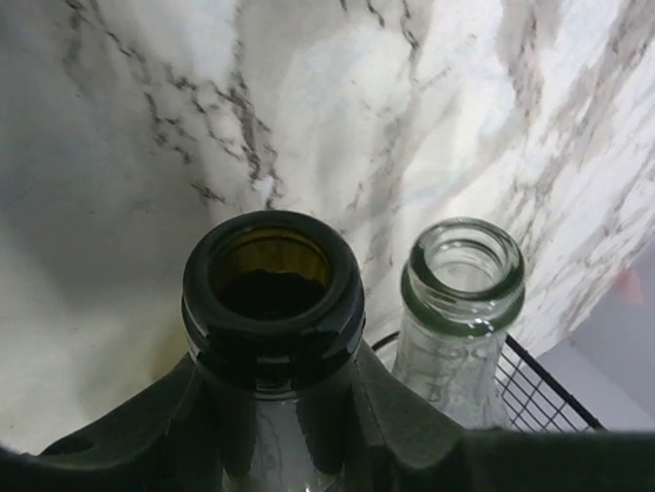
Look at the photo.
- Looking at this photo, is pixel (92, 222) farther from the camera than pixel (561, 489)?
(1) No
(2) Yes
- (2)
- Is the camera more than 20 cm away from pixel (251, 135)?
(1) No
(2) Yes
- (1)
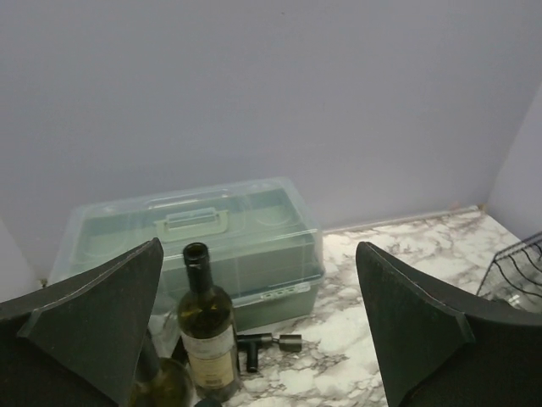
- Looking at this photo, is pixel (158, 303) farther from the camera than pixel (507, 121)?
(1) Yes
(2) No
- (2)
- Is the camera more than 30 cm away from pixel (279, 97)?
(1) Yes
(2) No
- (1)
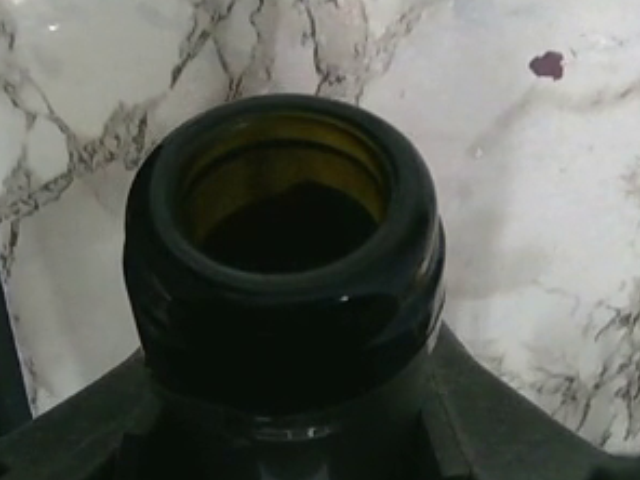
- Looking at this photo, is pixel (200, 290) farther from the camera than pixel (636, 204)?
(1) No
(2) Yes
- (1)
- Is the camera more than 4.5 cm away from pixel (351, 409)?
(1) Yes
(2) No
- (1)
